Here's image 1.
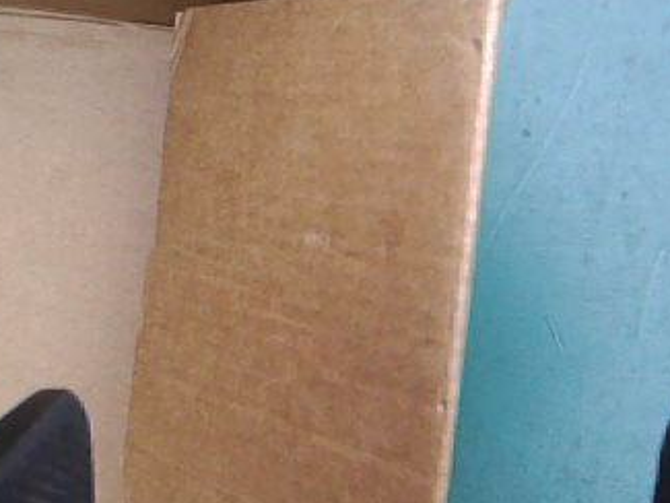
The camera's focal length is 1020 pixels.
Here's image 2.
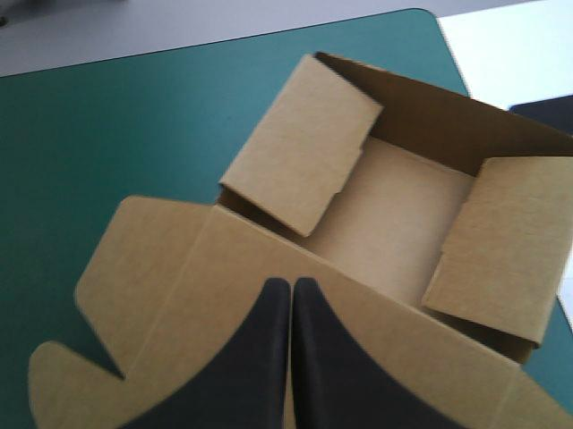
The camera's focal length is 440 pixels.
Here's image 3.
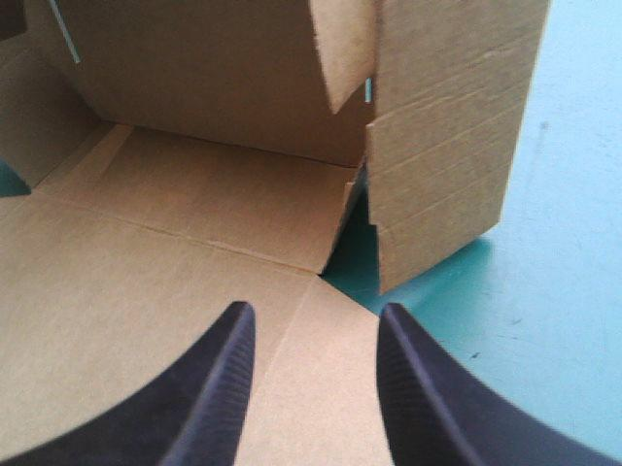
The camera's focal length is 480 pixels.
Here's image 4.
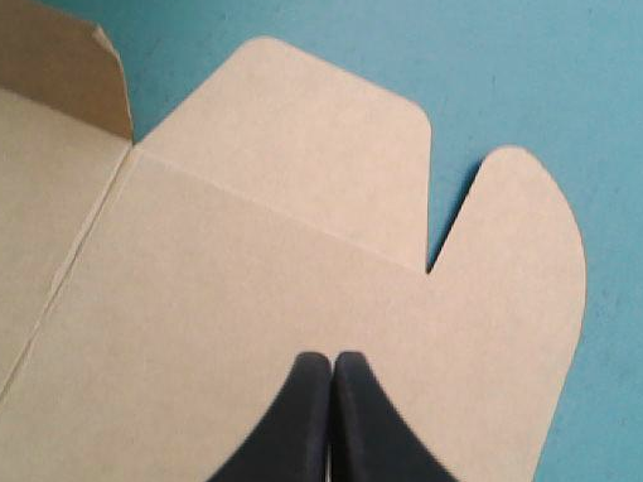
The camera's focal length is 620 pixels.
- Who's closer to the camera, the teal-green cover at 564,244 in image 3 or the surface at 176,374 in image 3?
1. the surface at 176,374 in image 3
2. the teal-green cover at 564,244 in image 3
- 1.
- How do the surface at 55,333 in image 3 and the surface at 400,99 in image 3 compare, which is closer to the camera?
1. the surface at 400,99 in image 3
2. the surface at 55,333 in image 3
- 1.
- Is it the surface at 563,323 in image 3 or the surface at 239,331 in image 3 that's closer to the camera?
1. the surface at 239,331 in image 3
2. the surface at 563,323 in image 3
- 1.
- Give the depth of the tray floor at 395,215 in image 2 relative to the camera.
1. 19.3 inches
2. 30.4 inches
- 1.
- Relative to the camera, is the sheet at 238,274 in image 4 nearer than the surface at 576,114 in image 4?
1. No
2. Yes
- 2.
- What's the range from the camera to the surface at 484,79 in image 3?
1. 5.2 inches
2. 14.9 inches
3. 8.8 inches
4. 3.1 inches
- 3.
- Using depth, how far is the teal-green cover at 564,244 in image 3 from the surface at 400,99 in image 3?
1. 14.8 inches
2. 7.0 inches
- 2.
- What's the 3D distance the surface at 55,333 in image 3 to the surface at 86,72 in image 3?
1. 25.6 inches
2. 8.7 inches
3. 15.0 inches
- 2.
